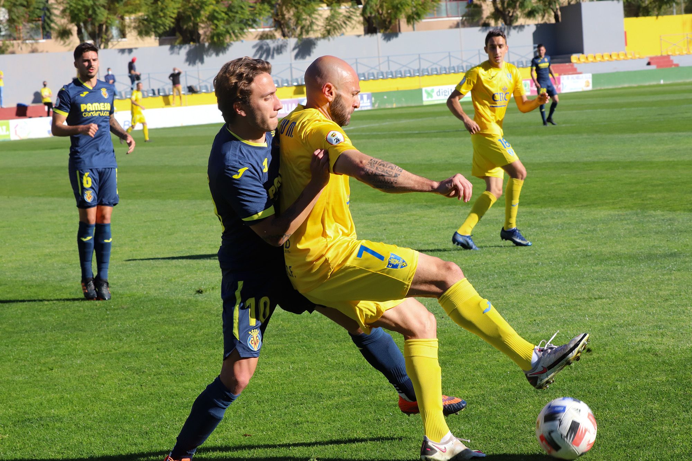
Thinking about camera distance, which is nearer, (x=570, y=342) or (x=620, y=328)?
(x=570, y=342)

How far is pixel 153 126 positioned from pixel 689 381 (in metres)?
33.8

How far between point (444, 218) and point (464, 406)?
675cm

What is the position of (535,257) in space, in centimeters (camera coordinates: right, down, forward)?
(184, 26, 775)

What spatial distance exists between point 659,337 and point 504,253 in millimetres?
3167

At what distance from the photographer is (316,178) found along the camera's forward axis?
10.8 feet

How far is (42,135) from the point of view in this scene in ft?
113

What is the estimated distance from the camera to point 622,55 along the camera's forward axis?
185ft

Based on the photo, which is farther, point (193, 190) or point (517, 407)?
point (193, 190)

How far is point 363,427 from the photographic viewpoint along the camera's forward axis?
399cm

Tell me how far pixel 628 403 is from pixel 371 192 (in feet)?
32.3

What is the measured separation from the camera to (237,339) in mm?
3465

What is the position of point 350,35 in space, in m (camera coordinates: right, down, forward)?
(0.33, -13.92, 57.03)

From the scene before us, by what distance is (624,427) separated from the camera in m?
3.71

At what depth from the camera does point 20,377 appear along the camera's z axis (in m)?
5.16

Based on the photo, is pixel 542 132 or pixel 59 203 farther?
pixel 542 132

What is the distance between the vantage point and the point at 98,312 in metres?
6.84

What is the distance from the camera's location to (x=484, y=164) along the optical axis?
858 cm

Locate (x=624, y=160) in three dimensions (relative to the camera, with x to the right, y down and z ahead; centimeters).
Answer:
(503, -126, 1446)

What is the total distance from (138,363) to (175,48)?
1859 inches

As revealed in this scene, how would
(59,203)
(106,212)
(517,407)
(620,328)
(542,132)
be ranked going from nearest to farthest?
1. (517,407)
2. (620,328)
3. (106,212)
4. (59,203)
5. (542,132)

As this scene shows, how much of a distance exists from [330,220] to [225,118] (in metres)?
0.63

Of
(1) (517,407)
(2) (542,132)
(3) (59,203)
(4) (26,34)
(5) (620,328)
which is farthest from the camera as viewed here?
(4) (26,34)
